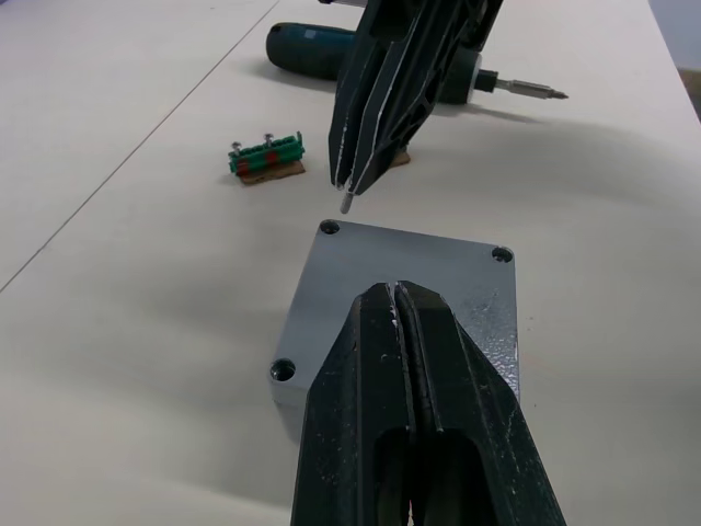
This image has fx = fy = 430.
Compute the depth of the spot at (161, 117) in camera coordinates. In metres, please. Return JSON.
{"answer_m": 0.321}
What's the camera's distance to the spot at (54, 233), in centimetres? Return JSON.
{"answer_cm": 24.5}
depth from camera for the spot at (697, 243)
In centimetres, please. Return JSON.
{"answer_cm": 24.6}
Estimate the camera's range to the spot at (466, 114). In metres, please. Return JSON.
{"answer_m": 0.331}
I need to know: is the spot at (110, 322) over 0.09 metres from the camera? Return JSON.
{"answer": true}
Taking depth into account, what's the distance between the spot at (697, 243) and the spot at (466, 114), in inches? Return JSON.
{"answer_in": 6.9}
